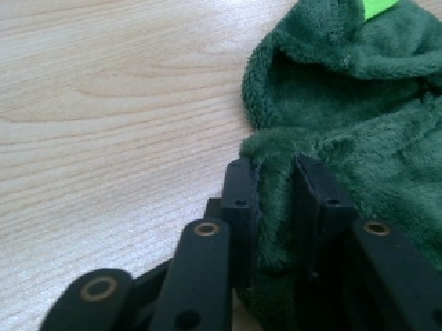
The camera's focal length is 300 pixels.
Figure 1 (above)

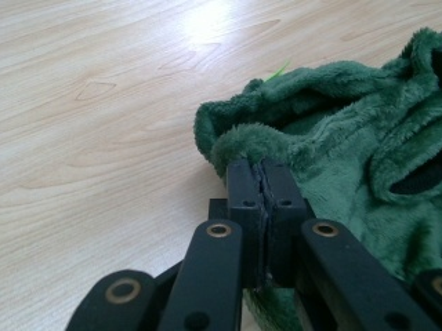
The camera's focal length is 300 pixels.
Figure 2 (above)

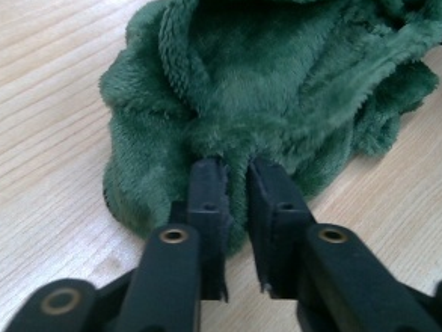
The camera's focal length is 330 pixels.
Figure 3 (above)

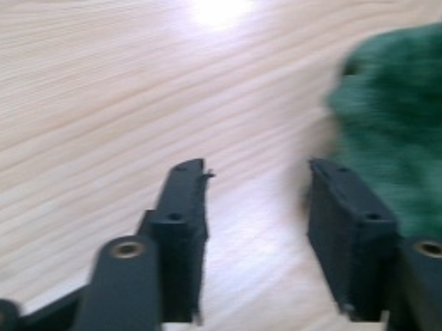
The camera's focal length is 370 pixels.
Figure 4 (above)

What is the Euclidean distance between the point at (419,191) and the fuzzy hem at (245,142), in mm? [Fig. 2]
Approximately 102 mm
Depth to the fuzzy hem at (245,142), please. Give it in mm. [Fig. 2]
Approximately 113 mm
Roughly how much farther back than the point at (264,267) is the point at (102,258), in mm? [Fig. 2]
Approximately 85 mm
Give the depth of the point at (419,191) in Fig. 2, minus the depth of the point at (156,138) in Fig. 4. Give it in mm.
-41 mm
